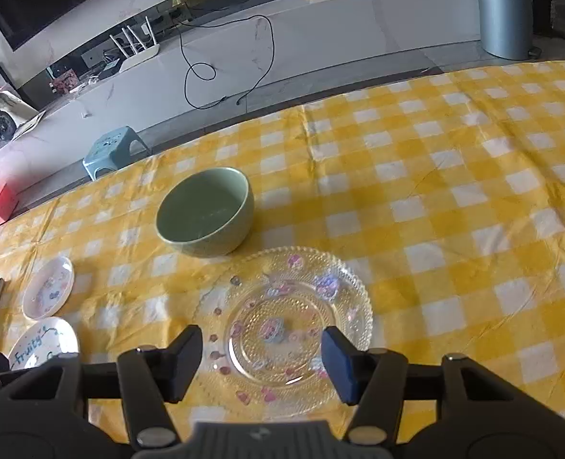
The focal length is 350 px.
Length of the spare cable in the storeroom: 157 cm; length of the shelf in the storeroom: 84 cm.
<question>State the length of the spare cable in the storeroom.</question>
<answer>157 cm</answer>
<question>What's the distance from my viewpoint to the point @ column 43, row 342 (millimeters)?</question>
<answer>Roughly 334 millimetres.</answer>
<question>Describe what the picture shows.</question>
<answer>A robot gripper is over a table with a checked yellow cloth, a clear patterned plate, a green cup and two small white dishes at the left.</answer>
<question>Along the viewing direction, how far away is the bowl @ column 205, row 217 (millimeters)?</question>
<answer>It's about 367 millimetres away.</answer>
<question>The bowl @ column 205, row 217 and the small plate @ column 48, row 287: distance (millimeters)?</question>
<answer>Straight line: 246 millimetres.</answer>
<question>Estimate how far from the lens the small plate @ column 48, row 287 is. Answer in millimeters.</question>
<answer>I'd say 399 millimetres.</answer>
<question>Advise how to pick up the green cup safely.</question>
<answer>Grip it gently around its sides and keep it steady as you lift.</answer>
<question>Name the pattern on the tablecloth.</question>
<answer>Yellow and white checks</answer>
